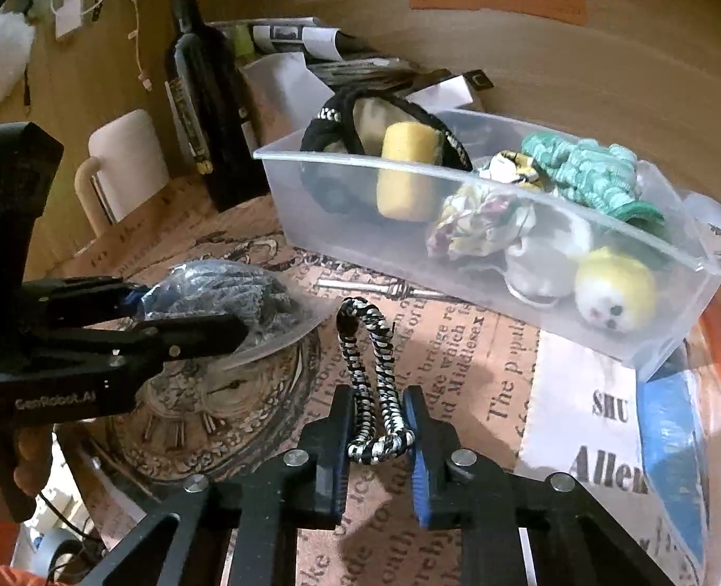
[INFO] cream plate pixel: Not in view.
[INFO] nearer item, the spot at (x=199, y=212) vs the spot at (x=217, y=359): The spot at (x=217, y=359).
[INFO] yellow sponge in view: Yes.
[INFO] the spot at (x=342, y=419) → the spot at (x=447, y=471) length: 1.4 inches.
